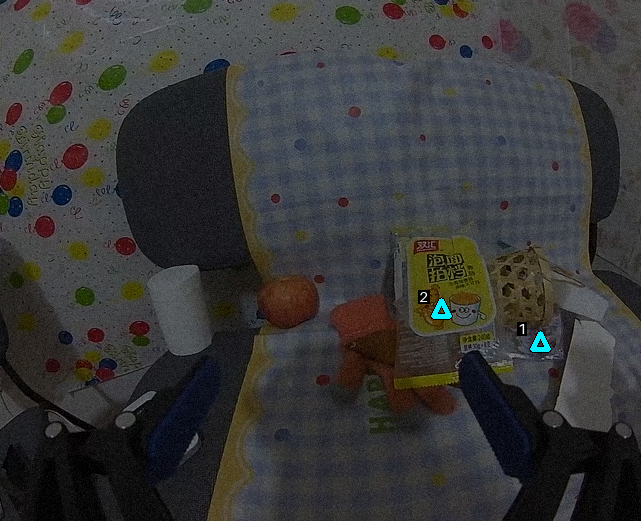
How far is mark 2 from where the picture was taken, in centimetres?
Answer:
about 25.8 cm
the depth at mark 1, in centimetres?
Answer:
about 26.2 cm
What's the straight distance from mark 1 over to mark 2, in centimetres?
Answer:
about 14.6 cm
